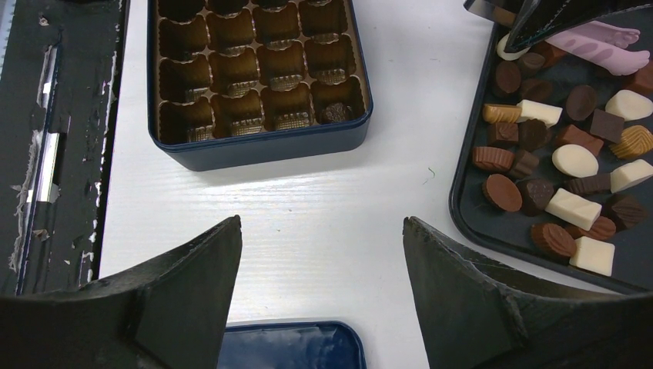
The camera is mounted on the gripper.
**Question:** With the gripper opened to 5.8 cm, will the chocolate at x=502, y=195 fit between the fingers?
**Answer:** Yep.

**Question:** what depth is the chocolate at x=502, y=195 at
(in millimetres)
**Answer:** 289 mm.

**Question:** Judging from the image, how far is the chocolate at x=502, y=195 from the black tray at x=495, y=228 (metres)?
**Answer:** 0.031 m.

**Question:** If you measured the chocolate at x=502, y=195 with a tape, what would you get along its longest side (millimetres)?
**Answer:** 38 mm.

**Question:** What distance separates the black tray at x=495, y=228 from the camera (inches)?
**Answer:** 11.7 in.

